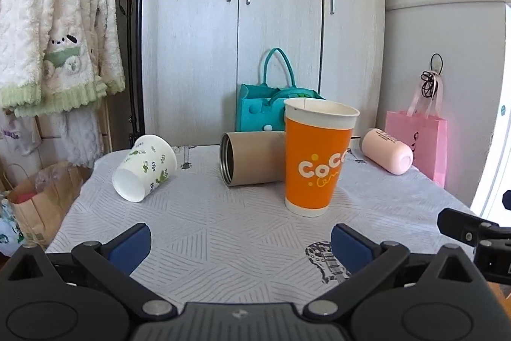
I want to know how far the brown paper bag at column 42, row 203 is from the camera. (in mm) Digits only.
767

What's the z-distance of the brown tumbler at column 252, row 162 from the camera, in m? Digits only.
0.372

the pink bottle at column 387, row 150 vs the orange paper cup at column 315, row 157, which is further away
pink bottle

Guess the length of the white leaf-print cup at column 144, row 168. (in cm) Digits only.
9.8

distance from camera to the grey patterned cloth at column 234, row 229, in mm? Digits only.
308

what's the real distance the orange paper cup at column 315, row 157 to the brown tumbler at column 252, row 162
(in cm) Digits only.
9.7

